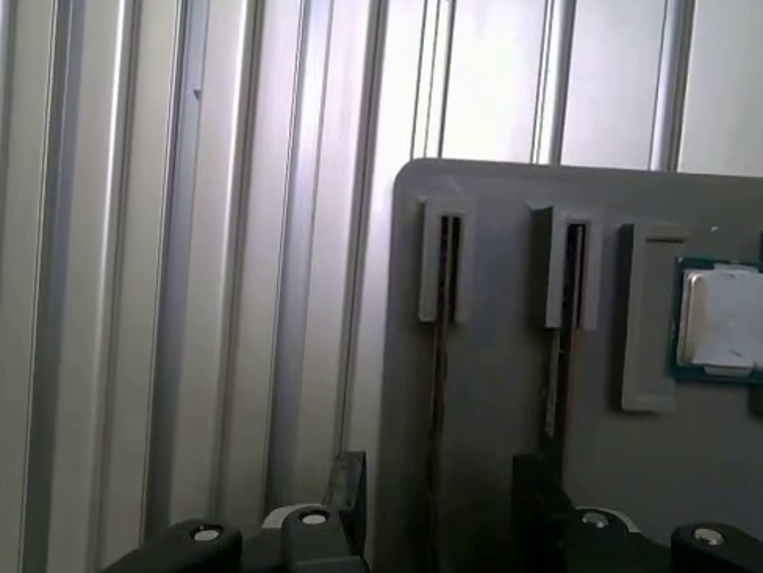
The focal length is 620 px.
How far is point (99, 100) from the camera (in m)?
0.195
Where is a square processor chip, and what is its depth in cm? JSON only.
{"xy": [730, 306], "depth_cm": 18.4}
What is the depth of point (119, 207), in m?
0.197
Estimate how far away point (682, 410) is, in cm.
19.7
